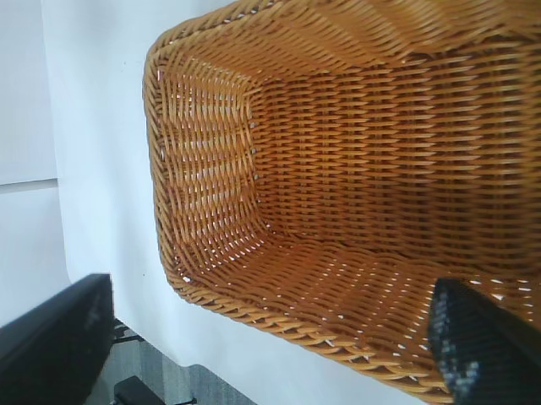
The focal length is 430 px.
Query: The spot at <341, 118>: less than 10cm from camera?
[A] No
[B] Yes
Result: A
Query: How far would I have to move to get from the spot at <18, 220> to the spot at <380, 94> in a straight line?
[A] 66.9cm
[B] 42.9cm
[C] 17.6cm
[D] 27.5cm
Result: A
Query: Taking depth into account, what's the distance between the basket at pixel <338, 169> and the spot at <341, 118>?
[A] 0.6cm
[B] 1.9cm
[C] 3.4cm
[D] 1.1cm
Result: C
